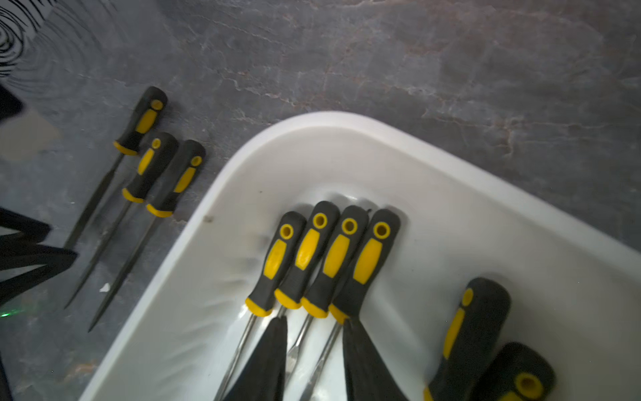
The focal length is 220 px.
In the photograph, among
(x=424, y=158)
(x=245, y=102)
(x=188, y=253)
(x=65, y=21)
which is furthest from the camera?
(x=65, y=21)

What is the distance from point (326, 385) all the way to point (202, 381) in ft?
0.278

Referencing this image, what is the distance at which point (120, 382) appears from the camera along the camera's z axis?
103 mm

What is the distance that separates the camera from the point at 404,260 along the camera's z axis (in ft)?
0.405

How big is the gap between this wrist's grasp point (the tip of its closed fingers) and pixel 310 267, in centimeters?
3.5

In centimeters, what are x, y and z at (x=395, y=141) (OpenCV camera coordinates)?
(2.7, -1.8, 7.5)

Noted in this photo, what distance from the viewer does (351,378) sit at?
71 mm

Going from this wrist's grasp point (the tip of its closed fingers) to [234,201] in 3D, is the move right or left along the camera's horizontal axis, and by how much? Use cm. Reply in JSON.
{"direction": "left", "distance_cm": 3.6}

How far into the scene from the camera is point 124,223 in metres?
0.199

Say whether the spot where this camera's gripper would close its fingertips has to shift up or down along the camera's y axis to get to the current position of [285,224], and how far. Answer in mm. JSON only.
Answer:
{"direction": "up", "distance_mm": 37}

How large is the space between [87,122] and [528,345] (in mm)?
396

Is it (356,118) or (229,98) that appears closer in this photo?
(356,118)

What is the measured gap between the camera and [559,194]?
11.2cm

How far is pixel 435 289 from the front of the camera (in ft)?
0.382

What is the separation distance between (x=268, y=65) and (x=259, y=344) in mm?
181

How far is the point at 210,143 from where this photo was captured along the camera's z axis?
185 millimetres

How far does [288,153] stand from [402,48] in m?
0.116

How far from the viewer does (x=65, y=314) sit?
0.201 m

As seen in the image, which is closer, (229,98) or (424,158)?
(424,158)

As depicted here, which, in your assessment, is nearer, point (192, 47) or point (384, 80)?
point (384, 80)

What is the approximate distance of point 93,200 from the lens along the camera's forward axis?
206mm

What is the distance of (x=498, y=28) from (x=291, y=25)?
5.57 inches

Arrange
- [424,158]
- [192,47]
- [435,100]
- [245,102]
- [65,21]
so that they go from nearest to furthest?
[424,158], [435,100], [245,102], [192,47], [65,21]

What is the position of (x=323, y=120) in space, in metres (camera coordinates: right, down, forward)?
(0.004, -0.028, 0.085)

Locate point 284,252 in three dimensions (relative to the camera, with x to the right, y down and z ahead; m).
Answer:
(-0.017, 0.028, 0.130)

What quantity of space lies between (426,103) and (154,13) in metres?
0.293

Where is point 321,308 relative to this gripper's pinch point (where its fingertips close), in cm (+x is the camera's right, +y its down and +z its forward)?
(0.3, 0.4, 2.6)
